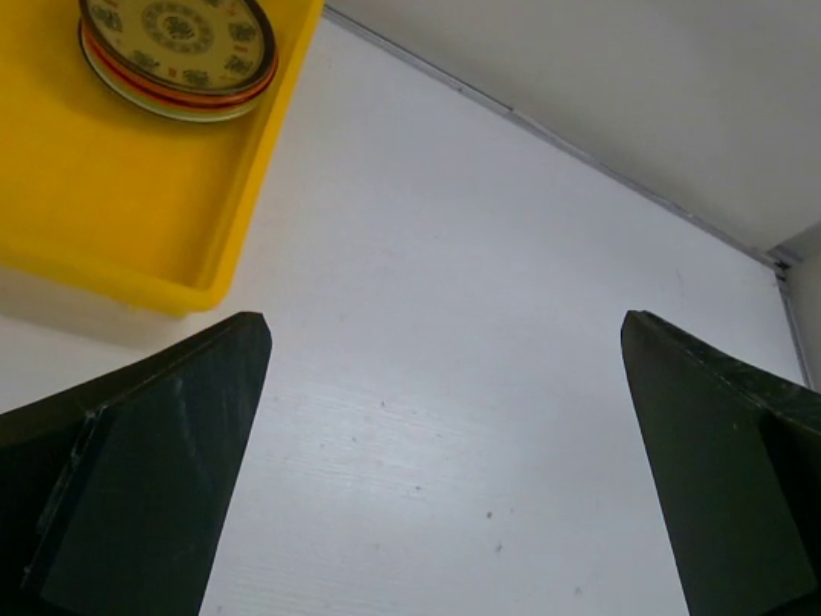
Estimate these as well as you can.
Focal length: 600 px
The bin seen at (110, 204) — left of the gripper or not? yes
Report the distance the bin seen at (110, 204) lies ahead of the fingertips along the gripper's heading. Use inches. roughly 9 inches
